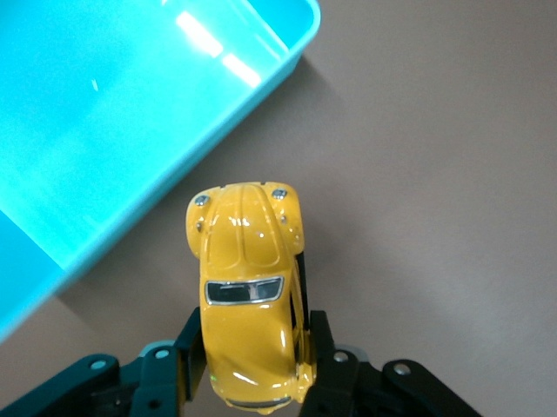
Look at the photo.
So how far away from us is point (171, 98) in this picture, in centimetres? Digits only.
30.1
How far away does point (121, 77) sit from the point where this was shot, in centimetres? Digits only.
29.9
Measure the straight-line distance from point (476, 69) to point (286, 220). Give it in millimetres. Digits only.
268
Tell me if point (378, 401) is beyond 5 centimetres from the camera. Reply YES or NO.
YES
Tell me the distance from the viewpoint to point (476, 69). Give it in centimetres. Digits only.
29.6
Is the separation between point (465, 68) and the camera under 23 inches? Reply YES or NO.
YES
